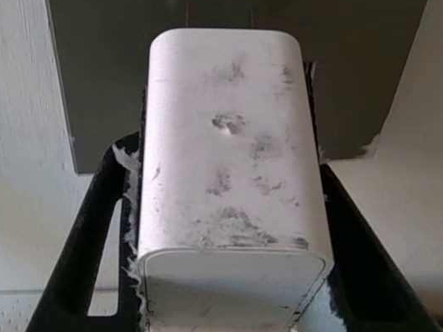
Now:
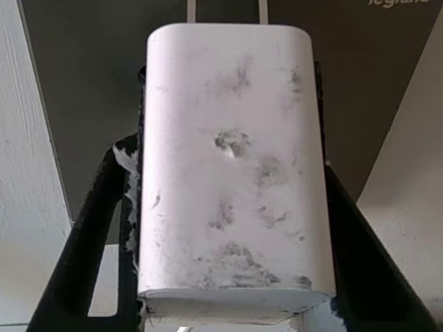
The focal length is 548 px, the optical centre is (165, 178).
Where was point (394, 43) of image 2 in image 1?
out of view
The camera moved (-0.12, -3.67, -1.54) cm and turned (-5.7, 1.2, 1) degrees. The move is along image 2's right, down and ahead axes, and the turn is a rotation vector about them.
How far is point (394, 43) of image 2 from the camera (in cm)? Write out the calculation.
Same point in image 1: out of view, so can't triangulate
Depth by eye ~ 11.8 cm
